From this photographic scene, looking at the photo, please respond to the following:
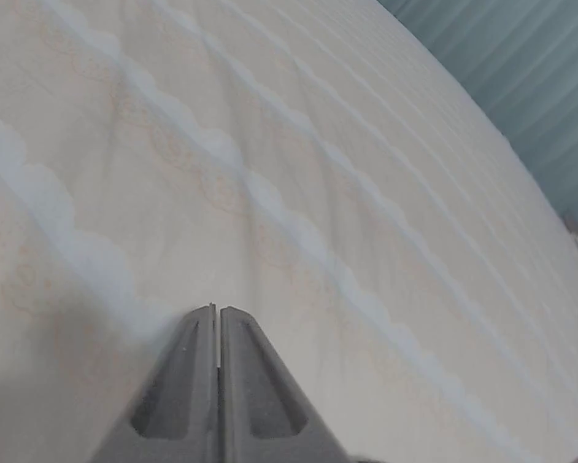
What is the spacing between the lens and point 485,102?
129.2 centimetres

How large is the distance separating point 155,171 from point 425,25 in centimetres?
151.0

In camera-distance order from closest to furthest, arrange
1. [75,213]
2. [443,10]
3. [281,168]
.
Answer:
[75,213]
[281,168]
[443,10]

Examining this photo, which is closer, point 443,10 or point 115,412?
point 115,412

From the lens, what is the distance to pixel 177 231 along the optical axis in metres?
0.115

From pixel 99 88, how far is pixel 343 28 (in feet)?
1.342

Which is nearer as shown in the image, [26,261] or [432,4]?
[26,261]

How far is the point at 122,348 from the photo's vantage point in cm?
8.7

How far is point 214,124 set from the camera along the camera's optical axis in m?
0.151

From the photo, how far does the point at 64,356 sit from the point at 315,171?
0.155 meters

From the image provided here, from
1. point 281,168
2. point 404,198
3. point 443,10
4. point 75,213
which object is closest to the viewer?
point 75,213

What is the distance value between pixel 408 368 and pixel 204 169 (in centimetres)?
14.7

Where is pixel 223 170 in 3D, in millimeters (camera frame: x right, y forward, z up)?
(-30, 142, 28)

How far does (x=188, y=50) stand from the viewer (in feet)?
0.543

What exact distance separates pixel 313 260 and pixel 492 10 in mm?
1521

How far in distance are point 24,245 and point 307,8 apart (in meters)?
0.430

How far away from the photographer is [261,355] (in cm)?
7.9

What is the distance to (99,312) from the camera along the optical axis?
0.086m

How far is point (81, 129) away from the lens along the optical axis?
10.2 cm

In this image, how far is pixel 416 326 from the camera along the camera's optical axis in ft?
0.618

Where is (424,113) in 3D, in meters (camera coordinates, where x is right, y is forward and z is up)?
(0.195, 0.418, 0.155)

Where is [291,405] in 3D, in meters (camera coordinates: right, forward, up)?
(0.002, 0.067, -0.037)

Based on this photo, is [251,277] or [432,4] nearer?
[251,277]
